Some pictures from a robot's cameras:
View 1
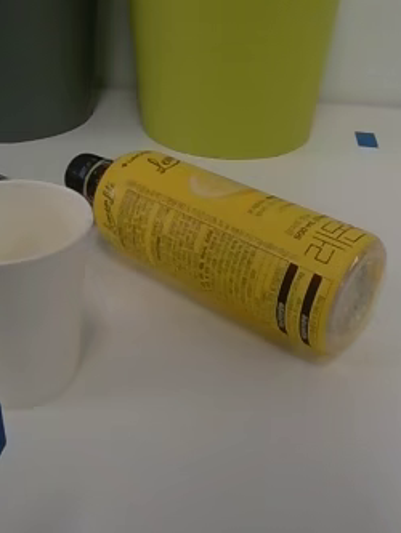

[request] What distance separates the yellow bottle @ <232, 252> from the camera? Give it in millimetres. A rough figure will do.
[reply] The camera is 312 millimeters from the yellow bottle @ <232, 252>.
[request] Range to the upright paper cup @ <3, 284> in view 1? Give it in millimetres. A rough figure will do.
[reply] That's 240 millimeters.
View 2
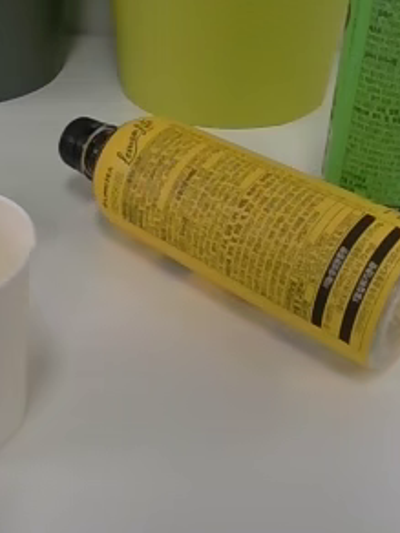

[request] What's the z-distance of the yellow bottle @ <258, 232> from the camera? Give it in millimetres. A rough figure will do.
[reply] Approximately 297 millimeters.
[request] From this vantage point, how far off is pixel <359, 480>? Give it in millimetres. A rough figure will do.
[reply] 270 millimeters.
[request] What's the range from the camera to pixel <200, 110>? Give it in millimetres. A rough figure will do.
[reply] Roughly 488 millimeters from the viewpoint.
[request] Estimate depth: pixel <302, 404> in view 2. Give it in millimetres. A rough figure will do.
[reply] 298 millimeters, roughly.
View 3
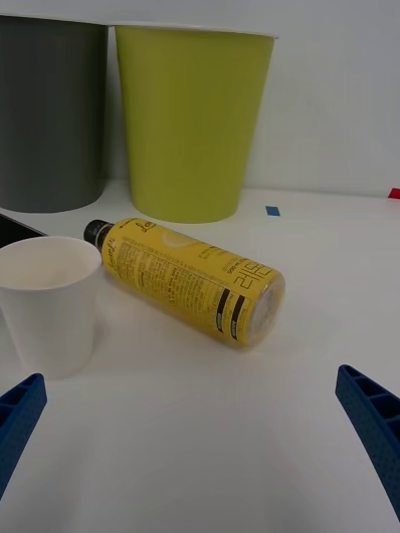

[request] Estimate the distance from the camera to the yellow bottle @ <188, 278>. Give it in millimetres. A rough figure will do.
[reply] The camera is 312 millimeters from the yellow bottle @ <188, 278>.
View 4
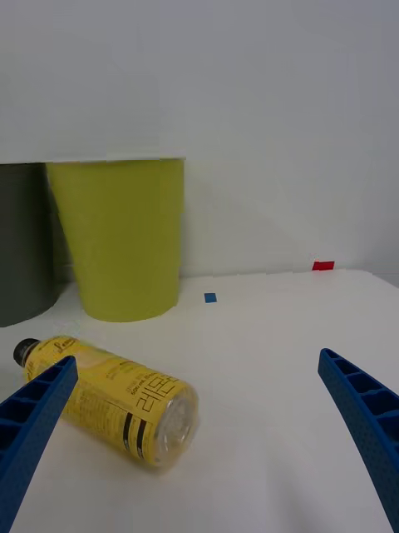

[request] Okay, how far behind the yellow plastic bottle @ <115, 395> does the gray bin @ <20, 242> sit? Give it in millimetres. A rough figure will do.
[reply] Estimated 205 millimeters.
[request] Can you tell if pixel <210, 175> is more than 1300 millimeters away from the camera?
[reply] No
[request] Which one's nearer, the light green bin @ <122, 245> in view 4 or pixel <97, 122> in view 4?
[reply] That would be the light green bin @ <122, 245> in view 4.
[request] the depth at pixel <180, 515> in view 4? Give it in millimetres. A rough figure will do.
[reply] Pixel <180, 515> in view 4 sits about 221 millimeters away.
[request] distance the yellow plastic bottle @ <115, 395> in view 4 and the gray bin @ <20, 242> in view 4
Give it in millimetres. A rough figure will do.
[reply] The distance is about 307 millimeters.
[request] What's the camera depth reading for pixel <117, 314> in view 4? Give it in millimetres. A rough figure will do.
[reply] Maybe 477 millimeters.
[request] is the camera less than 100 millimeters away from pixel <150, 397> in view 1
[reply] No
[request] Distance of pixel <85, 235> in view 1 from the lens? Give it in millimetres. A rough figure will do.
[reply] 259 millimeters, roughly.
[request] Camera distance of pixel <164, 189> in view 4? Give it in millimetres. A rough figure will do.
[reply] The depth is 432 millimeters.
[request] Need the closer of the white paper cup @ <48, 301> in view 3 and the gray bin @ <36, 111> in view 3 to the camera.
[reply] Going with the white paper cup.
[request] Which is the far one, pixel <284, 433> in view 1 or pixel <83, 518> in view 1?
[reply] I'd go with pixel <284, 433> in view 1.
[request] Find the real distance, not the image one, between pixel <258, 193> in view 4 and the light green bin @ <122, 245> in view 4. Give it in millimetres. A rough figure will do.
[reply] My estimate is 292 millimeters.
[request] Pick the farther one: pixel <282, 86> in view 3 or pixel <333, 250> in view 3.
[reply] Pixel <282, 86> in view 3 is the farther one.
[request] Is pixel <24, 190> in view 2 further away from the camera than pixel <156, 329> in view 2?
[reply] Yes
